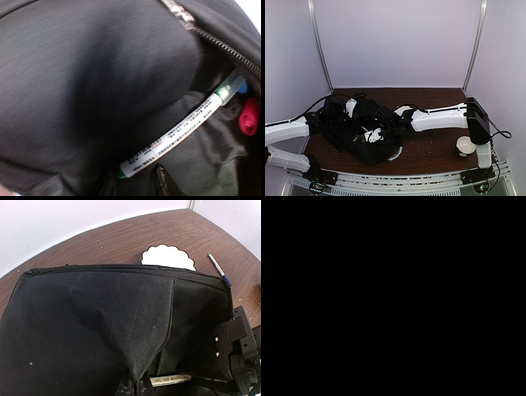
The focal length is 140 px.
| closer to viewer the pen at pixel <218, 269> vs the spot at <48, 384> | the spot at <48, 384> |
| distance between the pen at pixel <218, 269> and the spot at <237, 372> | 0.370m |
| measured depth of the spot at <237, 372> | 0.085m |
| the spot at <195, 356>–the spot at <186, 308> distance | 0.062m |
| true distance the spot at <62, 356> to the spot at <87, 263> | 0.276m |
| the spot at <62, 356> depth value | 0.156m |
